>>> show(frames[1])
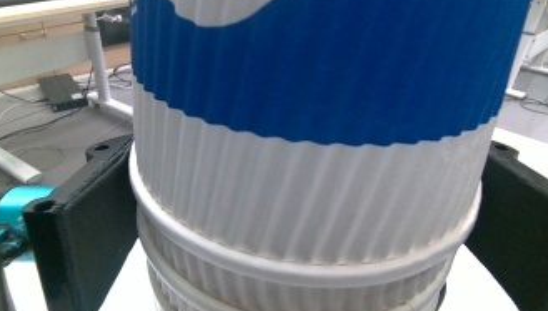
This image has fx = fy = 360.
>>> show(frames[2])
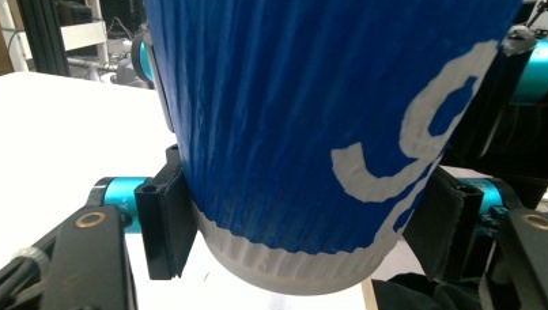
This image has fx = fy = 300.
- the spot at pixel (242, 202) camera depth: 7 cm
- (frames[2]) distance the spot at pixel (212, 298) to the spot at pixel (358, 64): 19 cm
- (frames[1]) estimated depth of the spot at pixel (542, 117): 217 cm
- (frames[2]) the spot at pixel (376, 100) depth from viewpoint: 5 cm
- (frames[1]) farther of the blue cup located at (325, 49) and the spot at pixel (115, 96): The spot at pixel (115, 96)
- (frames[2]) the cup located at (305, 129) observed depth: 5 cm
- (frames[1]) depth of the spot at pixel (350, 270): 5 cm
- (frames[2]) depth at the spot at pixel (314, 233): 7 cm
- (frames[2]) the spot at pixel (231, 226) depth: 7 cm
